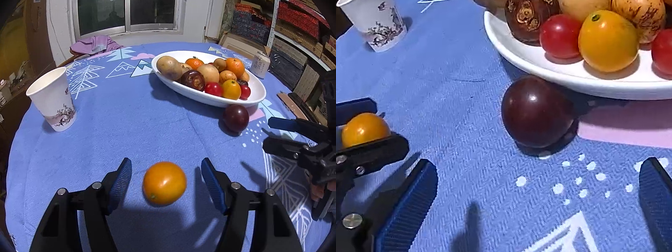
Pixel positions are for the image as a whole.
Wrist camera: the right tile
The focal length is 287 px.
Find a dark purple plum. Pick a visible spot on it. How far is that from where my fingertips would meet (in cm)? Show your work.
Where the fingertips would meet: pixel (541, 163), depth ≈ 12.9 cm
Dark purple plum: pixel (536, 111), depth ≈ 14.5 cm
Ahead = object depth - fingertip depth = 14.5 - 12.9 = 1.6 cm
Right of the fingertips ≈ -0.3 cm
Down from the fingertips ≈ -2.3 cm
Total distance = √(ahead² + right² + down²) = √(1.6² + (-0.3)² + (-2.3)²) = 2.8 cm
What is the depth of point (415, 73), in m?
0.26
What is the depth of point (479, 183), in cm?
15.9
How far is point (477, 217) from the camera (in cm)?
14.3
